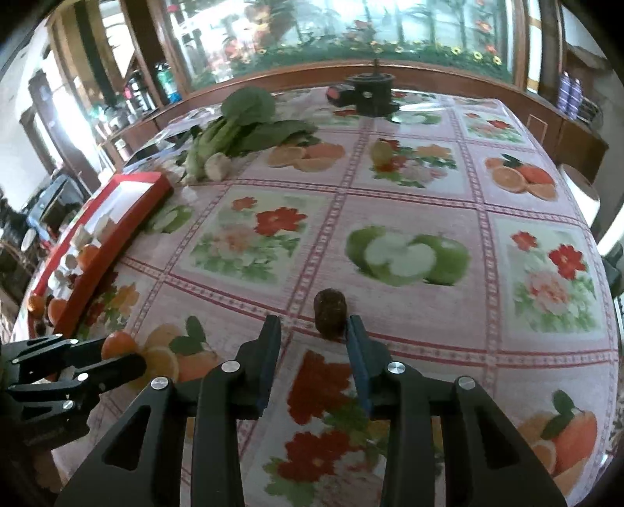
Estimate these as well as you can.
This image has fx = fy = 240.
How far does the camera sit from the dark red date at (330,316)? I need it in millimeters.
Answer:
122 mm.
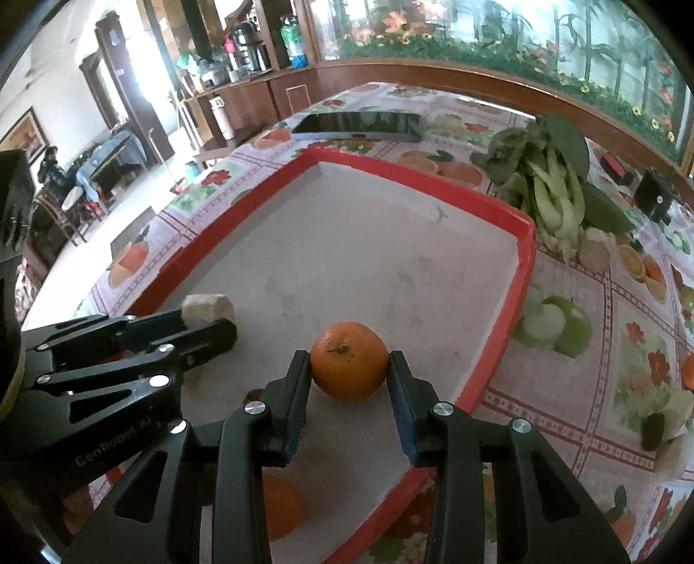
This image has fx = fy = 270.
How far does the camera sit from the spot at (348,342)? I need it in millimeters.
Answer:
107 mm.
